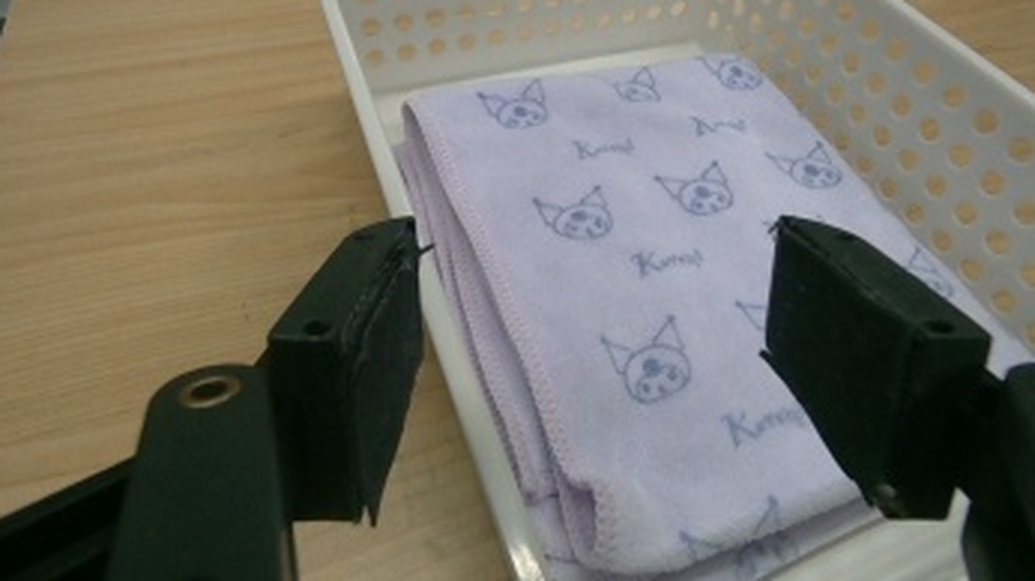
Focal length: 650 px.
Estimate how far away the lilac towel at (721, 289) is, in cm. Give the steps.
Real size: about 19.3 cm
Edges: (636, 68), (820, 542)
Size in the image = sqrt((820 - 636)^2 + (542 - 68)^2) = 508 px
Distance = focal length * real size / size in the image = 650 * 19.3 / 508 = 24.7 cm
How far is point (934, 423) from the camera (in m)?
0.07
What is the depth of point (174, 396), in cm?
6.6
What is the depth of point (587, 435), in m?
0.18
